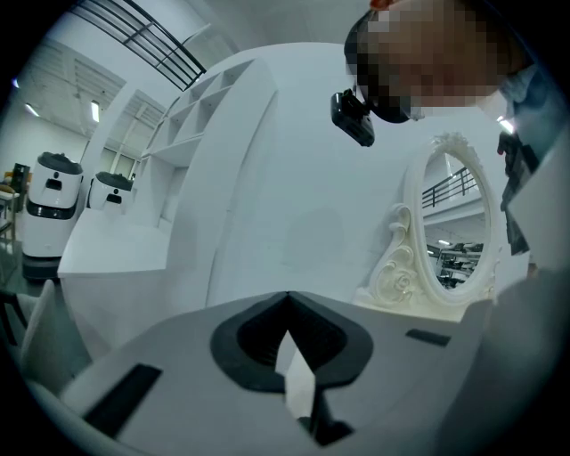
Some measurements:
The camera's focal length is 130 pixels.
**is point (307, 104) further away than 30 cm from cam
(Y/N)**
Y

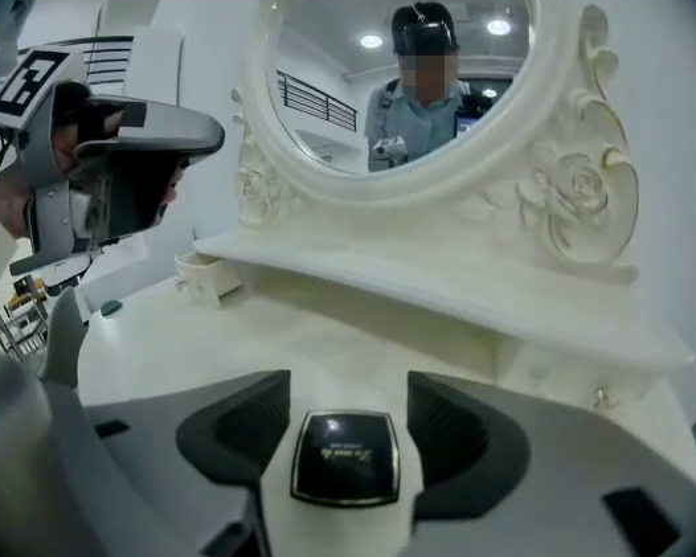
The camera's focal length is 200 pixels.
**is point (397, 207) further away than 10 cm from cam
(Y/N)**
Y

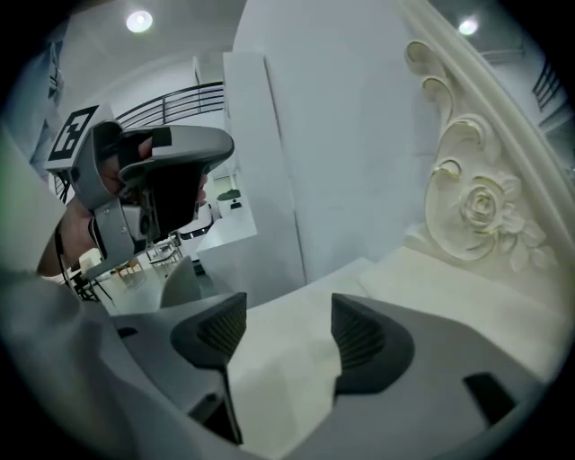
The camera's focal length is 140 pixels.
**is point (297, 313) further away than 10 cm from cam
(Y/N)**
Y

